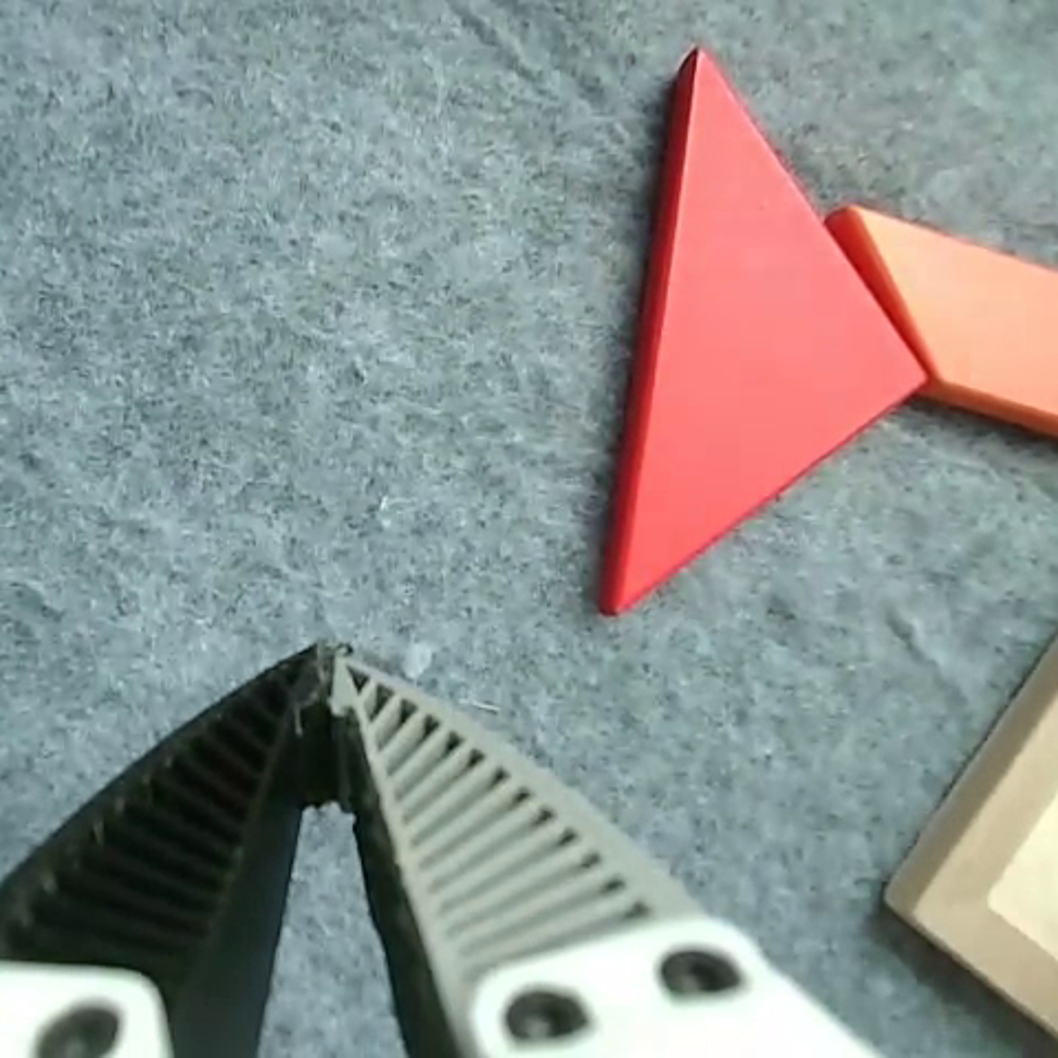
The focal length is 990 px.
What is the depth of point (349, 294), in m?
0.167
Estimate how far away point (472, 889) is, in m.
0.087
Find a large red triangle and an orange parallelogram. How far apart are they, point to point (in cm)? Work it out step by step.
Large red triangle: pixel (741, 351), depth ≈ 16.3 cm
Orange parallelogram: pixel (992, 320), depth ≈ 16.8 cm
Offset in the image plane ≈ 4.4 cm
Depth offset = 16.8 - 16.3 = 0.5 cm
Total distance = √(offset in the image plane² + depth offset²) = √(4.4² + 0.5²) = 4.4 cm
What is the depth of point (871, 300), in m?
0.165
